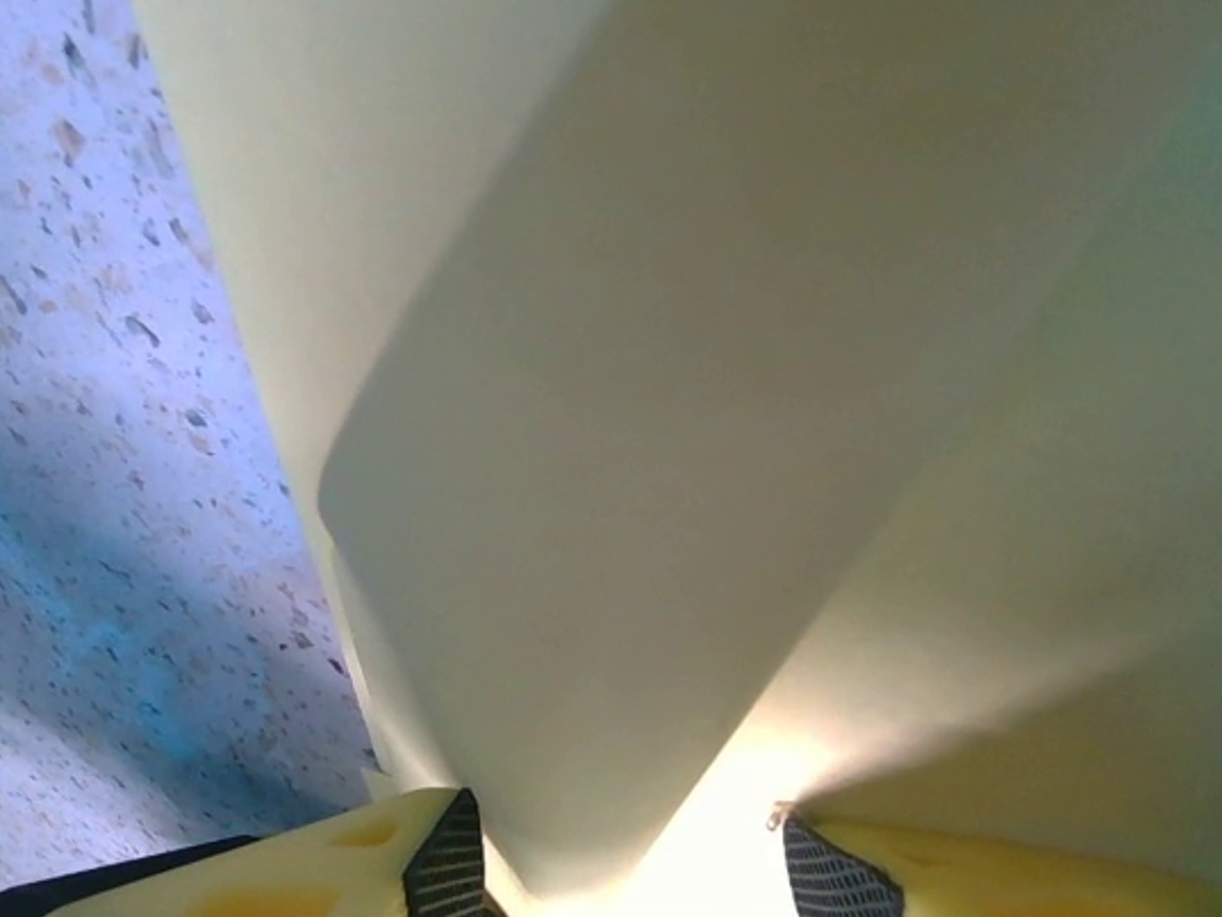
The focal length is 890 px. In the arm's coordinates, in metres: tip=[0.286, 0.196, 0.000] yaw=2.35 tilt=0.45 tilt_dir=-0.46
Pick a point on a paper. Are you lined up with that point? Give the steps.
Paper: at (665, 401)
Where the gripper would land: (676, 801)
Offset right in the picture: about -0.001 m
Offset up in the picture: about 0.049 m
Picture right, in the arm's axes = (cos(yaw), sin(yaw)) = (cos(2.35), sin(2.35)) = (-0.703, 0.711)
Picture up, in the arm's axes = (-sin(yaw), cos(yaw)) = (-0.711, -0.703)
Move = offset right * picture right + offset up * picture up = -0.001 * (-0.703, 0.711) + 0.049 * (-0.711, -0.703) = (-0.034, -0.035) m
Target = tip + move = (0.286, 0.196) + (-0.034, -0.035) = (0.252, 0.161) m
Length of the move = sqrt((-0.034)^2 + (-0.035)^2) = 0.049 m
Lined up (within 0.02 m)? 0.049 >= 0.02, so no
